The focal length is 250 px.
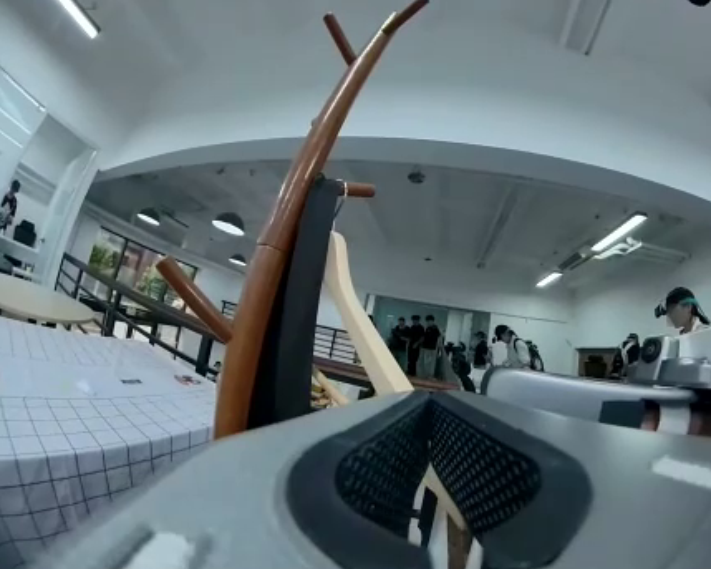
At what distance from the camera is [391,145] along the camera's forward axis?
48.97 inches

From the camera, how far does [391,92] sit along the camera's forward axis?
134.0cm

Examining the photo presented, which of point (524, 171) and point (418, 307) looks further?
point (418, 307)

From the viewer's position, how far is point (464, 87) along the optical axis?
1.189 meters

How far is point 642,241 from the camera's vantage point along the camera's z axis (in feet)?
6.612

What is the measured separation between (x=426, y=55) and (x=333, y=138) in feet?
6.321

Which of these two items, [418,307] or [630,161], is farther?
[418,307]

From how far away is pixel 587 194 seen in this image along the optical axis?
2297mm

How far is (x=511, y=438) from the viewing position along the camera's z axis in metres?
0.057

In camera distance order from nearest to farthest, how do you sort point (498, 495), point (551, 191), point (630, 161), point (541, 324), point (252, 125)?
point (498, 495) < point (630, 161) < point (252, 125) < point (551, 191) < point (541, 324)

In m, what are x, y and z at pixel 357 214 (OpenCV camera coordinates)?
(0.002, -1.324, 4.713)

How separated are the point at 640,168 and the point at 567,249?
367.3cm

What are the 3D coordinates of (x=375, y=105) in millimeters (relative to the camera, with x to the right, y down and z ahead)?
(69, -1093, 1332)

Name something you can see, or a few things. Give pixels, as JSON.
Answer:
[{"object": "hanger", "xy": [358, 322]}]

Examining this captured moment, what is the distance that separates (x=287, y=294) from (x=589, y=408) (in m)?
0.230

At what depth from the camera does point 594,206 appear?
2395mm

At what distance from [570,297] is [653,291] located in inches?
81.82

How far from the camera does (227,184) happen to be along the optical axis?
4.218 m
